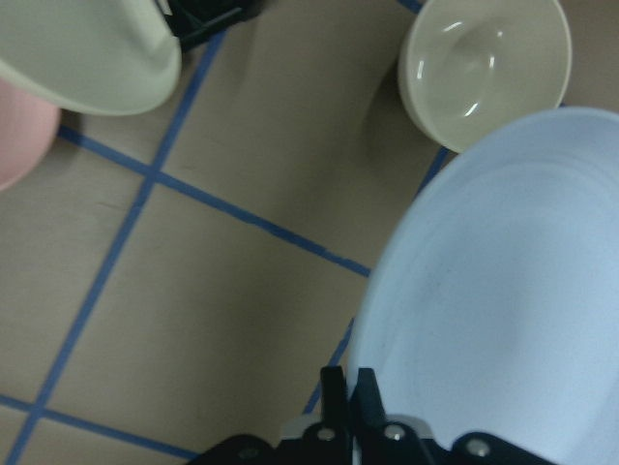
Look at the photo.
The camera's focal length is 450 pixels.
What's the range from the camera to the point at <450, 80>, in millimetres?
396 mm.
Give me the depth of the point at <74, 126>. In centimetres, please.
34.1 cm.
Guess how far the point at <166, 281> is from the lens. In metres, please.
0.381 m.
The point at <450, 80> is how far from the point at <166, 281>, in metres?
0.303 m.
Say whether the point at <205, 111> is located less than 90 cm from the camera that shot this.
Yes.
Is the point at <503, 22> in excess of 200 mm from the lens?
Yes.
